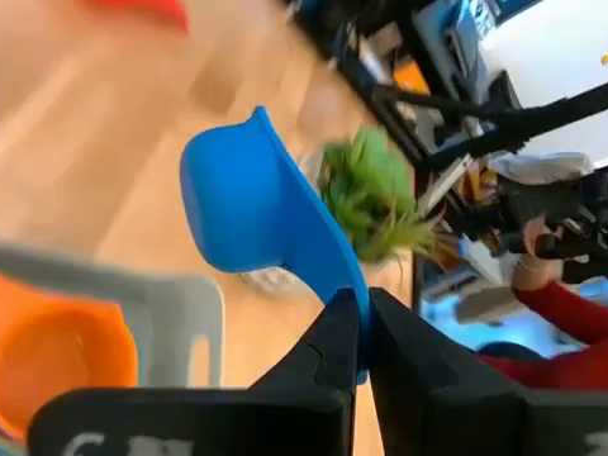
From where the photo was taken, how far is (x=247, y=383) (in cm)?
38.2

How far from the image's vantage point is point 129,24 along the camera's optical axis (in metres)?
0.396

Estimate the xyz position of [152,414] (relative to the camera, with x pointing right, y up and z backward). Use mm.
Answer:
(-13, -16, -36)

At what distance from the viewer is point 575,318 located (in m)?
0.925

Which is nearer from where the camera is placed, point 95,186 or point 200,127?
point 95,186

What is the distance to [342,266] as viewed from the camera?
0.116 meters

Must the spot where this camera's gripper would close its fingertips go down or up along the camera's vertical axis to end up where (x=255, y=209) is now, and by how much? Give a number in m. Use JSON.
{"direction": "up", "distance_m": 0.027}

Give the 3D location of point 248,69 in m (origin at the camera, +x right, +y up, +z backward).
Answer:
(-0.069, 0.201, -0.521)

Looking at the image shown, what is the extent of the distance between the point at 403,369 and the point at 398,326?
0.041 feet

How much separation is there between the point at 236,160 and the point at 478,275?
1.404 meters

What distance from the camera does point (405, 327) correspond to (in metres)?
0.080

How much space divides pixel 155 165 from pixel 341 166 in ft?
0.548

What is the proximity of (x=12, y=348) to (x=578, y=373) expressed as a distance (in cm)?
97.1

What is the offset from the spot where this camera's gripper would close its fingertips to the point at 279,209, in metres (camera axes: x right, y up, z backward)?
(-0.023, 0.027, -0.040)

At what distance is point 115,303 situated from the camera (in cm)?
30.8

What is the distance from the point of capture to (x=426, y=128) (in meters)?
0.959

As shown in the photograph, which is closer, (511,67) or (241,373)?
(241,373)

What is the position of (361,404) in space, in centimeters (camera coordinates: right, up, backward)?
(7.2, -22.1, -50.7)

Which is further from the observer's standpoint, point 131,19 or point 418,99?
point 418,99

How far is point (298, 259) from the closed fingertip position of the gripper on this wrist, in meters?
0.042

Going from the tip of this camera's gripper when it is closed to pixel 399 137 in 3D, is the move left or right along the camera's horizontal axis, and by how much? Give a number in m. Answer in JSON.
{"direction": "right", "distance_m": 0.177}

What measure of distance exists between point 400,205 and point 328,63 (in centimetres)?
42.6

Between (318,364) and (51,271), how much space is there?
0.915 feet

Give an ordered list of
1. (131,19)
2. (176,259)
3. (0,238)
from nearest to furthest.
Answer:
(0,238), (176,259), (131,19)

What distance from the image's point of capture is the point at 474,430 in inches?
1.73

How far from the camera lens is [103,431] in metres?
0.037

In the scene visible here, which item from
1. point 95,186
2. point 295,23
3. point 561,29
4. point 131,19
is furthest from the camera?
point 561,29
